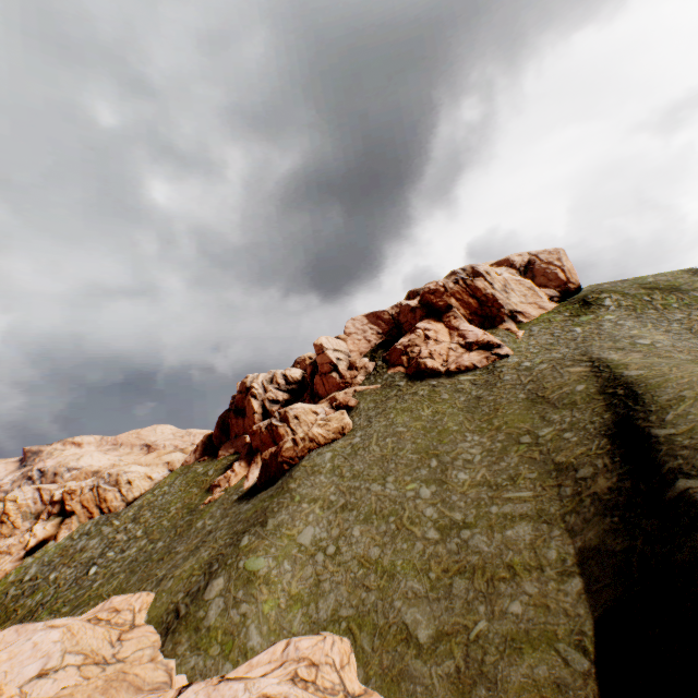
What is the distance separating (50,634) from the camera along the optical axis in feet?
60.2

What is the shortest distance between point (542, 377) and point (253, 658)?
3089cm

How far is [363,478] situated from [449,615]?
12768mm

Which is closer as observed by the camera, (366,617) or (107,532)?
(366,617)

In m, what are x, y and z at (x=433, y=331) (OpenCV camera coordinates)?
(11.59, -2.47, 47.84)

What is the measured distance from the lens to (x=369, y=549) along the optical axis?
72.7 ft

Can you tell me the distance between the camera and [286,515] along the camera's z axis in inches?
1047

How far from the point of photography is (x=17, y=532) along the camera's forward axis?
52.1m

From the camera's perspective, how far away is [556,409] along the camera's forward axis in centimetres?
2753

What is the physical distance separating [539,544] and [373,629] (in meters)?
9.36

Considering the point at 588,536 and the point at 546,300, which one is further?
the point at 546,300

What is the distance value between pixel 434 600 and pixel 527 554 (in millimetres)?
5180

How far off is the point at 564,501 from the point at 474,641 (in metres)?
8.87

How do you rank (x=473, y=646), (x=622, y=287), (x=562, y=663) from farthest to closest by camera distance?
1. (x=622, y=287)
2. (x=473, y=646)
3. (x=562, y=663)

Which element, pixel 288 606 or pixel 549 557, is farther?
pixel 288 606

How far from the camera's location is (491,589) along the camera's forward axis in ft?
54.5

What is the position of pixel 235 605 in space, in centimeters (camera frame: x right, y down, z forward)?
(-668, 1505, 2045)

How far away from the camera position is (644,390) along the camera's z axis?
22391 millimetres

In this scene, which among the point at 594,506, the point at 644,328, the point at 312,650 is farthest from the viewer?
the point at 644,328

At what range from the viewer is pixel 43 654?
57.1 ft

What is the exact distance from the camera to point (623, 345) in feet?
110

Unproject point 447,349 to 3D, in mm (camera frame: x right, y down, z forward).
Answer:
(12541, 69, 44344)

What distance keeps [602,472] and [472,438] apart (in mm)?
11063
